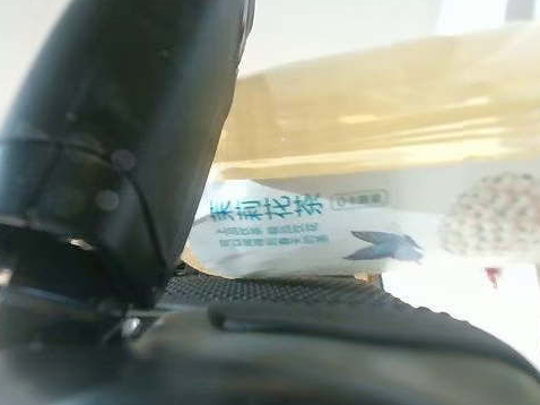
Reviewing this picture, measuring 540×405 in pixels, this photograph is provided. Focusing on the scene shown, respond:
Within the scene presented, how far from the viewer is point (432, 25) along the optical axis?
231 mm

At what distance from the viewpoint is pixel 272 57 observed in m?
0.253

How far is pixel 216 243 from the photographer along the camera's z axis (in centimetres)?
10.1

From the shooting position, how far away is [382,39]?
0.247m

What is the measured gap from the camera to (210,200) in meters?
0.092

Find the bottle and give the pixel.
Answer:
(393, 117)
